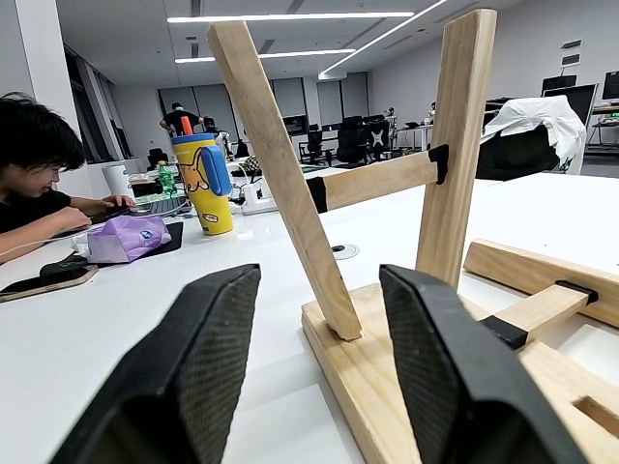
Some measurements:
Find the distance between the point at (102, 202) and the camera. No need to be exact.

around 106 cm

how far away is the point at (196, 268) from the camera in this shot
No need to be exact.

around 48 cm

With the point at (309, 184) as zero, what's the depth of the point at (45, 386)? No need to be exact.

around 7 cm

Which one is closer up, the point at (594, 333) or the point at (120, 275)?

the point at (594, 333)

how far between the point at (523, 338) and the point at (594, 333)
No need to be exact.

around 8 cm

